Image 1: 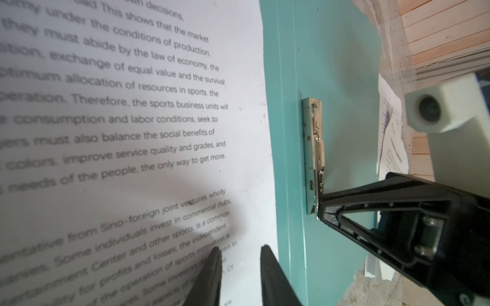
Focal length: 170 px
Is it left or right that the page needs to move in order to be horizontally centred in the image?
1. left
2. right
2
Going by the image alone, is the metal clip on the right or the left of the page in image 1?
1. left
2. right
2
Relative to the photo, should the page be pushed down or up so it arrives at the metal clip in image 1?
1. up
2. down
1
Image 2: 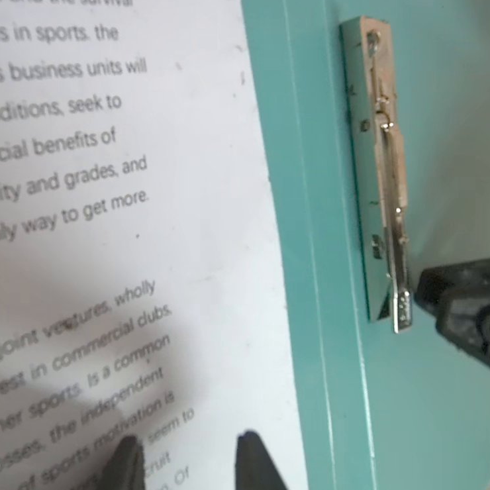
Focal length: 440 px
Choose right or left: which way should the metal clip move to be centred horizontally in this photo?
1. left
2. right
1
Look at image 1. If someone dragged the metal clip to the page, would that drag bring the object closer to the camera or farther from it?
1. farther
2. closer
2
